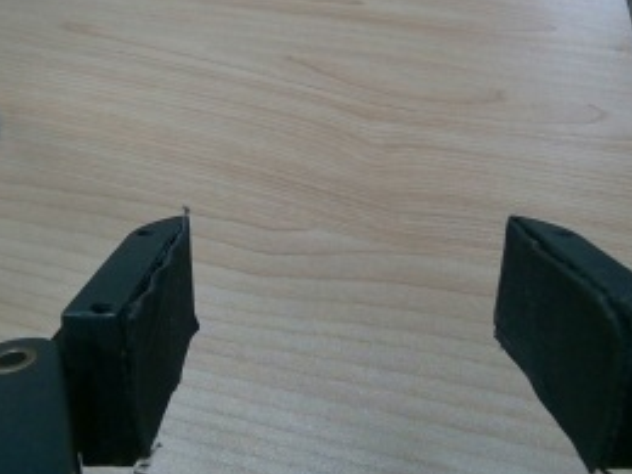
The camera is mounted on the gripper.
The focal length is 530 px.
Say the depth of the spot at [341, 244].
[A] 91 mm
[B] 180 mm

B

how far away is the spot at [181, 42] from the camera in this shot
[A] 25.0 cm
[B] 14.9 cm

A

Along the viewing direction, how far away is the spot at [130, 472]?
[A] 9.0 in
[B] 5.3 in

B

